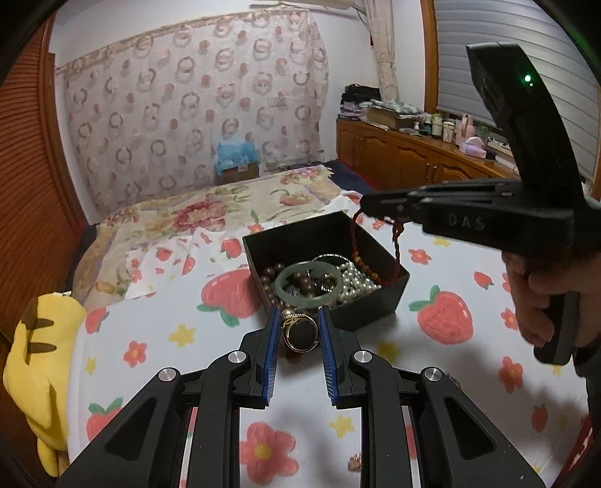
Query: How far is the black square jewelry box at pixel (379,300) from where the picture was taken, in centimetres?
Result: 19.9 centimetres
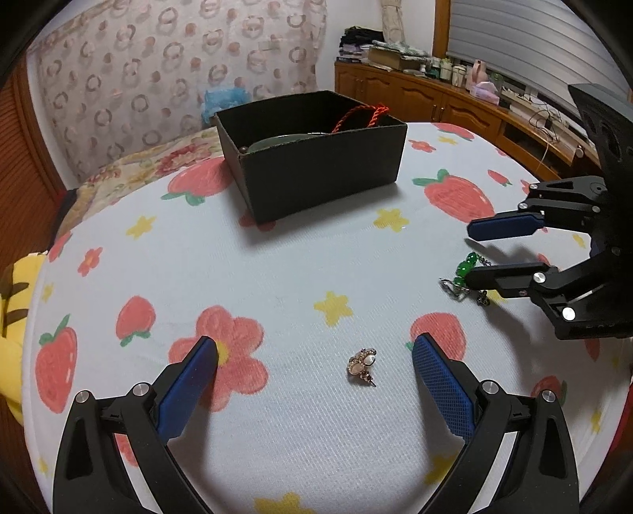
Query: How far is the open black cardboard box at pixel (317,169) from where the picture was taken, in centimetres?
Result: 15.3 centimetres
